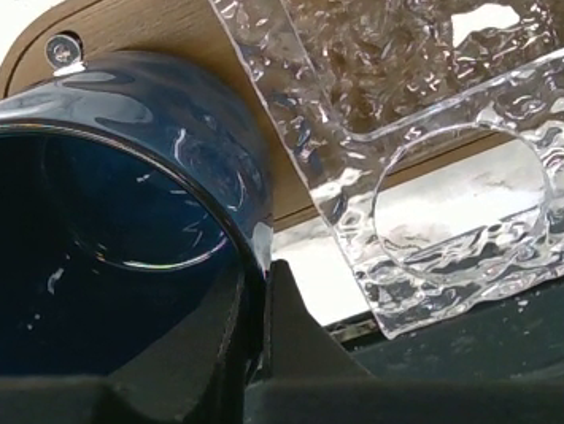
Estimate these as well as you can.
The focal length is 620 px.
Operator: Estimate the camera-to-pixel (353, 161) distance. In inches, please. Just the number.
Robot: 5.0
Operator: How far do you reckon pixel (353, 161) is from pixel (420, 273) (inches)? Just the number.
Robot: 1.3
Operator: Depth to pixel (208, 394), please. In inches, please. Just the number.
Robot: 2.9
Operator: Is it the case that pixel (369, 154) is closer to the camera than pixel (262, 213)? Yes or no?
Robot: Yes
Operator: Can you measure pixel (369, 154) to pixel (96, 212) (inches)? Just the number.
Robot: 4.5
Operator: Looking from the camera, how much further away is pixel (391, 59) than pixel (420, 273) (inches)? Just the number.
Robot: 2.1
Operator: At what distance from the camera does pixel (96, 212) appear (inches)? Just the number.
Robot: 8.2
